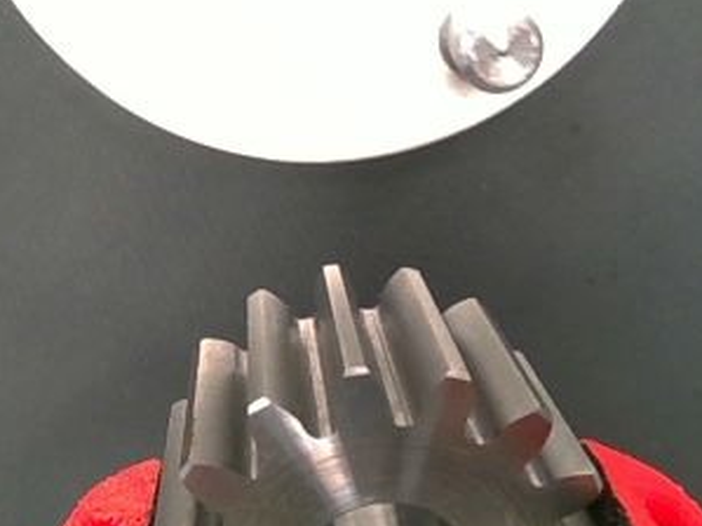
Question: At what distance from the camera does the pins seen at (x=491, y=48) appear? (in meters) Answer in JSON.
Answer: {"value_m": 0.171}

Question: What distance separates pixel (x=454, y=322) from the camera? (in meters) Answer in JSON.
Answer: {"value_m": 0.094}

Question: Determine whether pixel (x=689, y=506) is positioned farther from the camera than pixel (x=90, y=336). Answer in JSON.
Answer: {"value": false}

